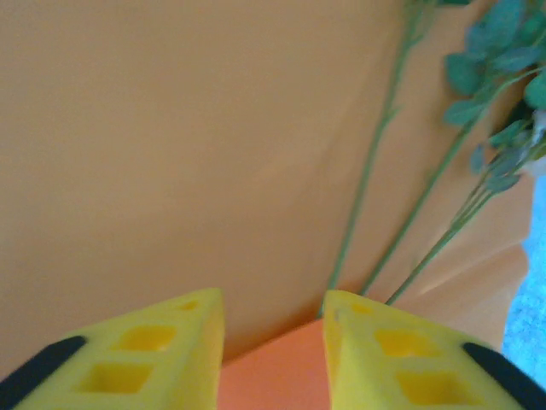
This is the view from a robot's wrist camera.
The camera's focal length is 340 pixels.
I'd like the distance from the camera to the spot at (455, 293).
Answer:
363 millimetres
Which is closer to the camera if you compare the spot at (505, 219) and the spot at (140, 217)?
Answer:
the spot at (140, 217)
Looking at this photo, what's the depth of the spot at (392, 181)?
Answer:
267 millimetres
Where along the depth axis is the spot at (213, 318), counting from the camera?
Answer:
80 millimetres
